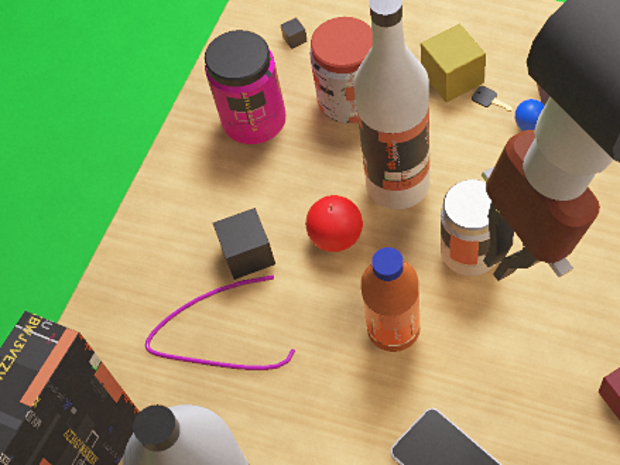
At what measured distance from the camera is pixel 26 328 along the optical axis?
0.896m

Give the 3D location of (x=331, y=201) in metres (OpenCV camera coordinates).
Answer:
(0.024, -0.034, 1.114)

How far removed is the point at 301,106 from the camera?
125.5 cm

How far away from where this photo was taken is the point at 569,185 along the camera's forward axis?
67.4 centimetres

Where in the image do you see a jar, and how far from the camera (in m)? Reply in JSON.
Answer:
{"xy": [338, 64], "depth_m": 1.144}

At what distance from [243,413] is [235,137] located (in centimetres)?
34.3

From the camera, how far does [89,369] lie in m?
0.927

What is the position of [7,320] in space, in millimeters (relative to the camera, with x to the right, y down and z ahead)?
(-584, 172, 2053)

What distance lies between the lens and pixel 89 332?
1.131 m

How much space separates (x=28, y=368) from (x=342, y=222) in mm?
372

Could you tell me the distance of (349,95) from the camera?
1.182m

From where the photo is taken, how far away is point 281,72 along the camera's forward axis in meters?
1.285

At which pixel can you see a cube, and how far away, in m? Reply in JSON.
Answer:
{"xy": [454, 62], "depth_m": 1.193}

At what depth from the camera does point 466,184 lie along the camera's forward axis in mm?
1051

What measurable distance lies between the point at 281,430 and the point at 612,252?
16.33 inches
